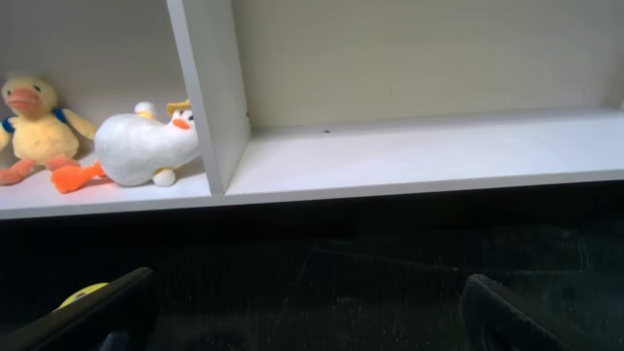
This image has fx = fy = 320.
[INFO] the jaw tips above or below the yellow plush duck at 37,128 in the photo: Below
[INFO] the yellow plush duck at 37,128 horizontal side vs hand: Left
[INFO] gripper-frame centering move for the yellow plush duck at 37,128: Left: 13.1 in, then down: 2.1 in
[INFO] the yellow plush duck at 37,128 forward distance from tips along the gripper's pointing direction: 11.2 in
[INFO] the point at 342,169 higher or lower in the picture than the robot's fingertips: Higher
